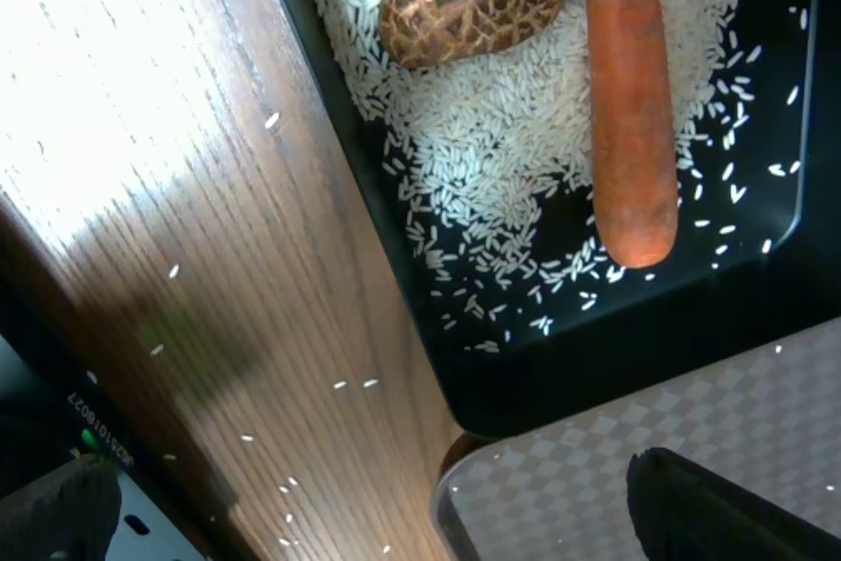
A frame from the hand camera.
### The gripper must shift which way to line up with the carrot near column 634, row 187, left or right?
right

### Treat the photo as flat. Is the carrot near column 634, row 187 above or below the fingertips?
above

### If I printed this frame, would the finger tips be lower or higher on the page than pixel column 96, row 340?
lower

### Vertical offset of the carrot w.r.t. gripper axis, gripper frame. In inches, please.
up 0.8

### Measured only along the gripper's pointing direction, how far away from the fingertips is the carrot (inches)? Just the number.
4.5

